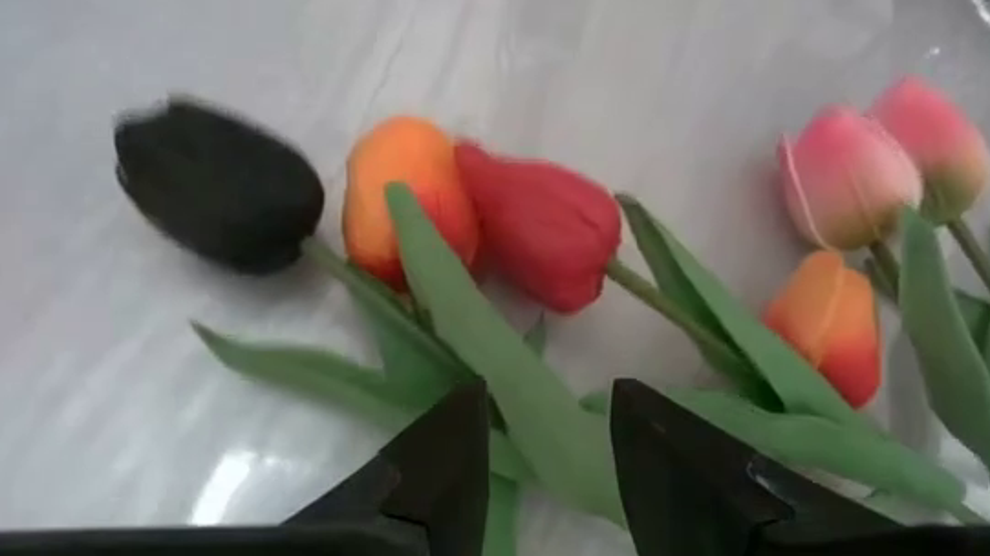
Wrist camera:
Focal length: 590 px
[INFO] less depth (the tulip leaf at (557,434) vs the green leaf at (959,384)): The tulip leaf
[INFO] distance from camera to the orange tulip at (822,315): 15.2 cm
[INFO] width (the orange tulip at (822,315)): 3.1 cm
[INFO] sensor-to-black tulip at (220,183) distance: 13.5 cm
